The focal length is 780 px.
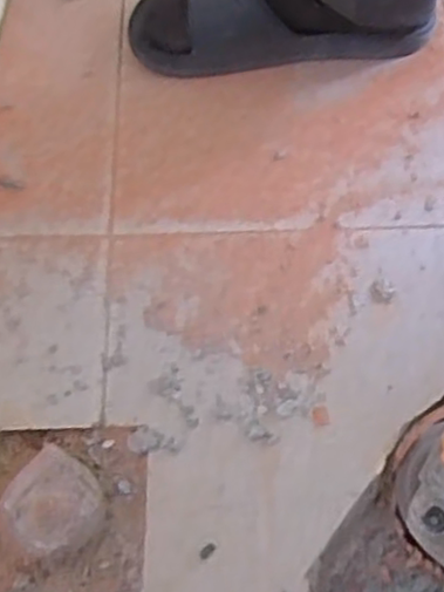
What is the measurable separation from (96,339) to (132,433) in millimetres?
75

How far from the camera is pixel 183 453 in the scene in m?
0.547

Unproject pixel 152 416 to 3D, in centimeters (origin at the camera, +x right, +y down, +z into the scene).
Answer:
(-4.7, 8.2, 56.1)

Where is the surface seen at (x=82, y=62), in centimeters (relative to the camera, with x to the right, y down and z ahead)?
(-12.6, -21.1, 69.5)

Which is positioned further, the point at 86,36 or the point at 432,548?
the point at 86,36

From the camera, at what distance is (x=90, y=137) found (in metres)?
0.655

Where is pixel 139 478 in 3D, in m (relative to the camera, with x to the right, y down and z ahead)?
(-0.054, 0.120, 0.545)

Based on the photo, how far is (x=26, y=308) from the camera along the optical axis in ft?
1.956

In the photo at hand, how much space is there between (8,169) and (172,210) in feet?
0.466

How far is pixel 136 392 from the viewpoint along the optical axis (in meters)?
0.569

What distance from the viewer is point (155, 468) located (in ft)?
1.790

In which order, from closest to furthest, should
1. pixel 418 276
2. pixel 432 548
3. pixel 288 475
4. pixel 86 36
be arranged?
pixel 432 548 < pixel 288 475 < pixel 418 276 < pixel 86 36

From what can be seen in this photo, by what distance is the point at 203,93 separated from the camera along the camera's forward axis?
0.674 m

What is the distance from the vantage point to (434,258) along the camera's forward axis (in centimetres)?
60.5

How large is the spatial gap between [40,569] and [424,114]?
0.459m

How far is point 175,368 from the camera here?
1.886 ft

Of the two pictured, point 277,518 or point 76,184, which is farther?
point 76,184

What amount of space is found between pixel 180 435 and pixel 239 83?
1.015ft

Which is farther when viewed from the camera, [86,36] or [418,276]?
[86,36]

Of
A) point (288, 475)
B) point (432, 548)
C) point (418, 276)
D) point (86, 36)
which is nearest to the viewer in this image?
point (432, 548)

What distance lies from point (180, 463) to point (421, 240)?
0.820 feet

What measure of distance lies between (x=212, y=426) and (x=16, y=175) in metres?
0.262

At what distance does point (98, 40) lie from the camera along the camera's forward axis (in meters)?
0.704
